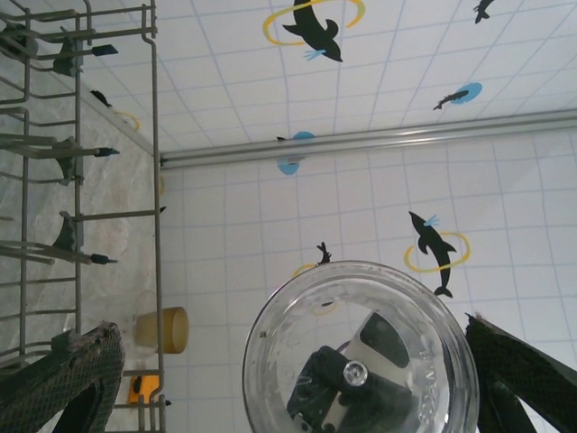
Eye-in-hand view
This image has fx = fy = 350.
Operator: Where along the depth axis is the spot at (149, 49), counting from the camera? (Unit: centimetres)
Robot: About 47 centimetres.
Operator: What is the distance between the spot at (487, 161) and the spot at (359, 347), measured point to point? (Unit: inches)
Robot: Just about 31 inches.
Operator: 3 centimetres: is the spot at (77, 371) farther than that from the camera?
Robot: yep
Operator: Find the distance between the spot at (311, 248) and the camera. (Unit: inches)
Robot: Maybe 30 inches.
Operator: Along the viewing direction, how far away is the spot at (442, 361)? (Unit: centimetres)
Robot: Approximately 9 centimetres.
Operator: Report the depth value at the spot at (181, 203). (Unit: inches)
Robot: It's about 31 inches away.
